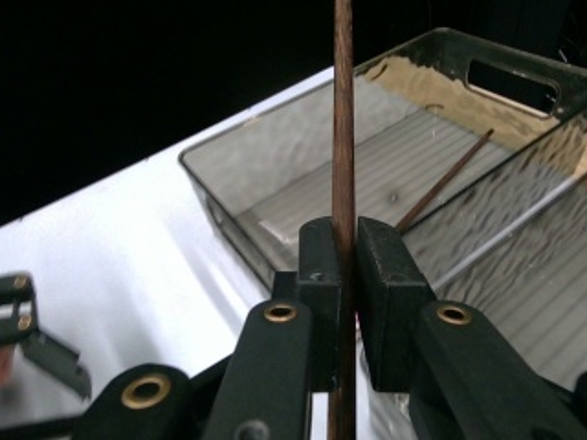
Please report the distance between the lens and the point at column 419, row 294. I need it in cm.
6.9 cm
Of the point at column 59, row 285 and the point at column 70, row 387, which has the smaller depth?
the point at column 70, row 387
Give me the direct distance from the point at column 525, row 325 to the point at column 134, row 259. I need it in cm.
27.9 cm
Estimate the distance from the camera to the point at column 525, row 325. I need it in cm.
22.9 cm
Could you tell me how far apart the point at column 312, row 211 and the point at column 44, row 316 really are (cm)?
21.5 cm
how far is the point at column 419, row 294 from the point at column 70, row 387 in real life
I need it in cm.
19.3 cm
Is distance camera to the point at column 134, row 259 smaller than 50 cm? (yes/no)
yes
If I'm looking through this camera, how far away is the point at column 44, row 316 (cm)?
29.7 cm
